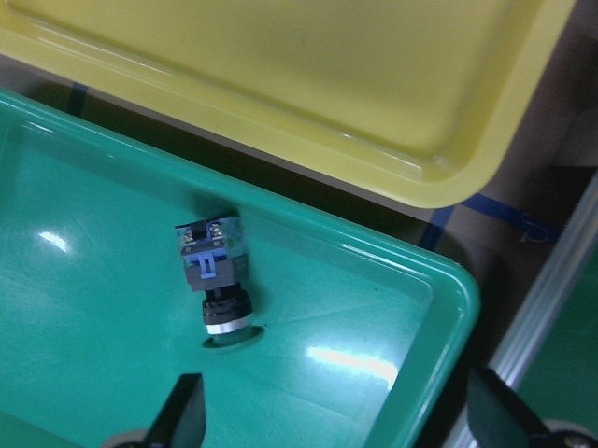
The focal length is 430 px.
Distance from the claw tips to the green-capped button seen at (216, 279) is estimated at 10.7 centimeters.
